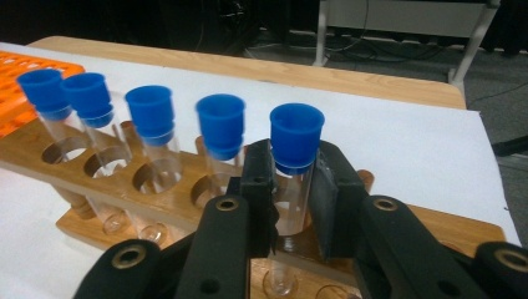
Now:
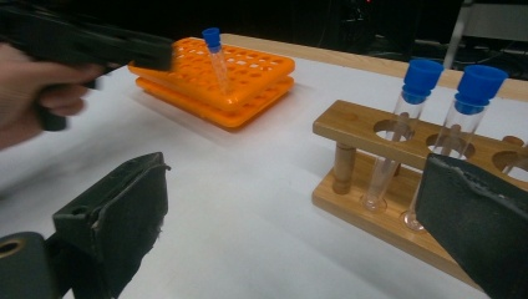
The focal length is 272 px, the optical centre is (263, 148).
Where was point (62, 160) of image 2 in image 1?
out of view
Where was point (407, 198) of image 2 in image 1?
hidden
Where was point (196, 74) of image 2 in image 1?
out of view
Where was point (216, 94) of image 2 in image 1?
out of view
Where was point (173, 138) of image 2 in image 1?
out of view
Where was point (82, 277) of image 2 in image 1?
on the gripper
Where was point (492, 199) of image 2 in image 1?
on the gripper
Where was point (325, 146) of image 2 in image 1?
hidden
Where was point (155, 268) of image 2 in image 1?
out of view
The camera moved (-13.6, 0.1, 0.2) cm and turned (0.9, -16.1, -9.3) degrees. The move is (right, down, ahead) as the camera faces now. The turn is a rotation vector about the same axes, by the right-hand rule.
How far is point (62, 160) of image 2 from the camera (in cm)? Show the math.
In image 1: out of view, so can't triangulate
Depth: about 32.7 cm
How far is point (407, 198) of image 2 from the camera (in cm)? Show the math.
In image 1: hidden, so can't triangulate
Depth: about 20.5 cm
